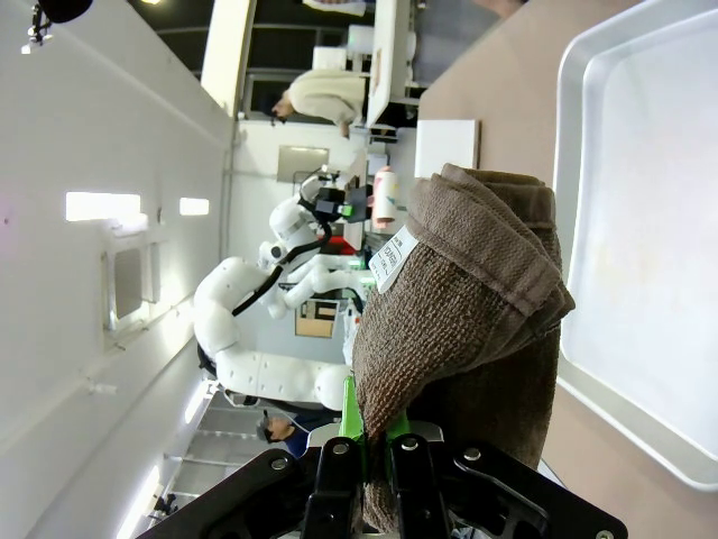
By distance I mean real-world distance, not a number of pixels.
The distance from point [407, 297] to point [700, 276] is 281 millimetres.
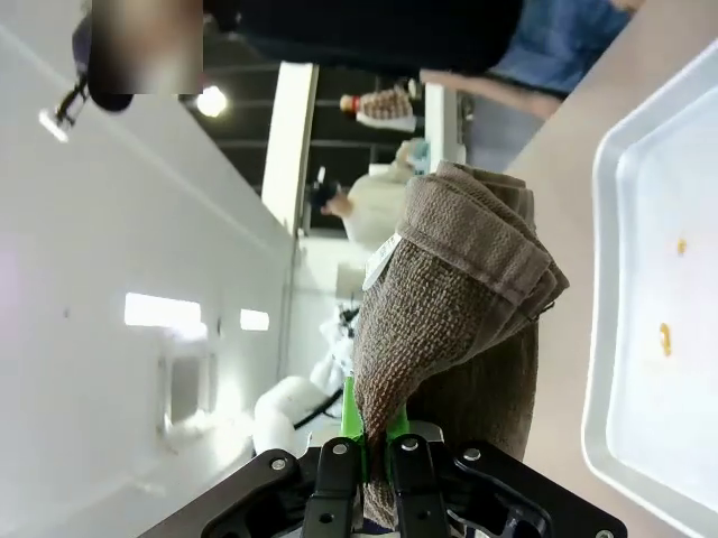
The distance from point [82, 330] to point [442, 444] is 2707 millimetres.
